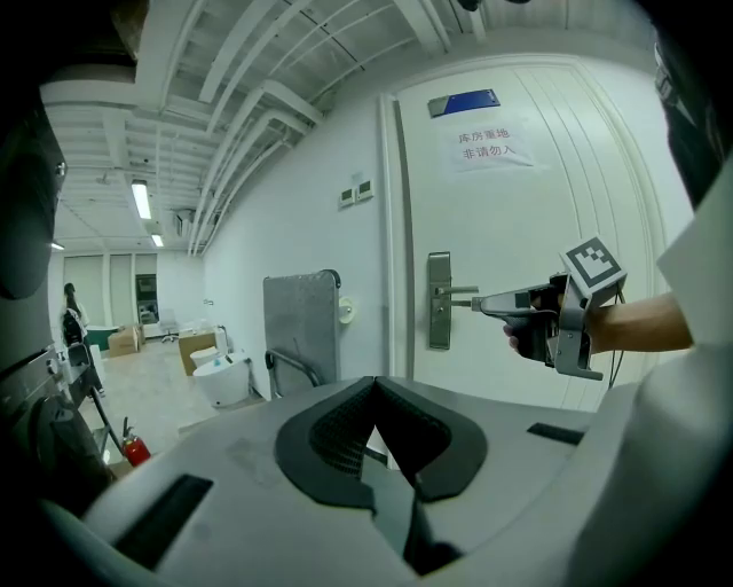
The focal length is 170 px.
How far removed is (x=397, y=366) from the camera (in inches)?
26.55

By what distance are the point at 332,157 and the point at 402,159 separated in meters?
0.489

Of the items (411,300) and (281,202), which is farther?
(281,202)

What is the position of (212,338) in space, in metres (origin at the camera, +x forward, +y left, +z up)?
(2.089, 2.438, -0.705)

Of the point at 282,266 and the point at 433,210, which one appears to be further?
the point at 282,266

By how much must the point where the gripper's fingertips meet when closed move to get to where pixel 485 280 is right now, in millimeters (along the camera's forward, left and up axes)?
(371, -350, 94)

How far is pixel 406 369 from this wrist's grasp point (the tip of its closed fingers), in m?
0.615

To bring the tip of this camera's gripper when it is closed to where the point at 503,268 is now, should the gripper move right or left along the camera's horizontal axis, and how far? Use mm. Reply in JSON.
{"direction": "right", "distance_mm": 399}

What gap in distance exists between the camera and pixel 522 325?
0.197 meters

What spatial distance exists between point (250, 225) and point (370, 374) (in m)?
1.798

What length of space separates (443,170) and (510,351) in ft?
2.145

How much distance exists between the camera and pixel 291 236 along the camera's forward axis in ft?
3.517

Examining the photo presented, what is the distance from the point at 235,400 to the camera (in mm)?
1528

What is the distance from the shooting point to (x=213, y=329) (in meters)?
2.186

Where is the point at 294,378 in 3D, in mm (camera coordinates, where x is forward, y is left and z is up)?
(750, 363, -415)

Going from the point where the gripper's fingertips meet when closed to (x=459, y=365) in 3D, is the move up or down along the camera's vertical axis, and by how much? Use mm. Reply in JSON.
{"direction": "down", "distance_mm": 194}

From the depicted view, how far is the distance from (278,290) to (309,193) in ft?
2.056

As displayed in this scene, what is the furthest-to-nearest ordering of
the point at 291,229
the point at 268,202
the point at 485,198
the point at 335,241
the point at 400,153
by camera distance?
the point at 268,202, the point at 291,229, the point at 335,241, the point at 400,153, the point at 485,198

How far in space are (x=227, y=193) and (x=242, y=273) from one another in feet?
3.678

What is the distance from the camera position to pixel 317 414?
6.4cm

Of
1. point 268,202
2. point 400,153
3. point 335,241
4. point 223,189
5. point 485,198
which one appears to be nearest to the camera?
point 485,198

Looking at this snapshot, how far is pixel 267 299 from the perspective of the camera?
929mm

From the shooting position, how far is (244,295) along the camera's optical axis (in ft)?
5.373

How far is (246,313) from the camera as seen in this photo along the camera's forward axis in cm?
164.0

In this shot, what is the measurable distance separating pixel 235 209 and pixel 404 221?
250.0 cm

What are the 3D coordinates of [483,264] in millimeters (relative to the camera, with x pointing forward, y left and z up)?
(480, -355, 91)

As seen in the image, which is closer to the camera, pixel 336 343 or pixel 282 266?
pixel 336 343
